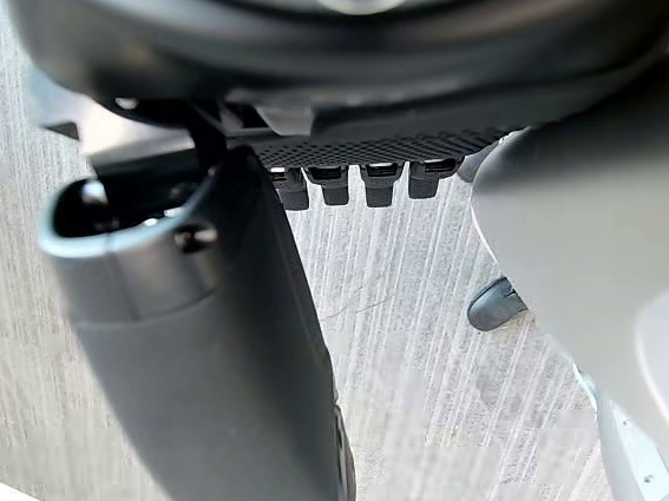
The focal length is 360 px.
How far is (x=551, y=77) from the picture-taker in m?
0.048

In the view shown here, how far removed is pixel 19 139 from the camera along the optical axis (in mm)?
744

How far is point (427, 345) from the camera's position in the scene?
65.4 centimetres

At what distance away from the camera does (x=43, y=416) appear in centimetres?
101.6

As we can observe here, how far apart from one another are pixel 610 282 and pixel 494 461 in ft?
2.581

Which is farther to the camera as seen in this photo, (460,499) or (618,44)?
(460,499)

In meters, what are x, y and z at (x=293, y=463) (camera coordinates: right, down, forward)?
(-0.007, 0.039, 0.067)

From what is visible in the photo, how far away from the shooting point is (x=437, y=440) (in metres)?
0.710

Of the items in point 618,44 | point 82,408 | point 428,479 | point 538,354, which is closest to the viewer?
point 618,44

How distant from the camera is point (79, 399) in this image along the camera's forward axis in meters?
0.942

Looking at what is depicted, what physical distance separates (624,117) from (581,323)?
0.046m

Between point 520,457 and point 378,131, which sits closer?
point 378,131

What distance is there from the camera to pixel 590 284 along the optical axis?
7.5cm

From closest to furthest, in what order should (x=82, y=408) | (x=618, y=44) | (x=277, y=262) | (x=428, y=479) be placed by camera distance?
1. (x=618, y=44)
2. (x=277, y=262)
3. (x=428, y=479)
4. (x=82, y=408)

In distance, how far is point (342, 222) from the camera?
0.620 m

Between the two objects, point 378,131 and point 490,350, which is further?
point 490,350

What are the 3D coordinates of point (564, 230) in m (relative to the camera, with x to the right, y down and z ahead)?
(0.052, -0.004, 0.077)

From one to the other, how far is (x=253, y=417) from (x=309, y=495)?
0.093 ft

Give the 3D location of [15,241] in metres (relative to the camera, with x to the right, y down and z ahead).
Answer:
(-0.708, -0.021, 0.832)

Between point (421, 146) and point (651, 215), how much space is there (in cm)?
4.4

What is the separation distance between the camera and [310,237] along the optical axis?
0.644 meters

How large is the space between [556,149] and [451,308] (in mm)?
577

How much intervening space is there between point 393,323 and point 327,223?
223 mm
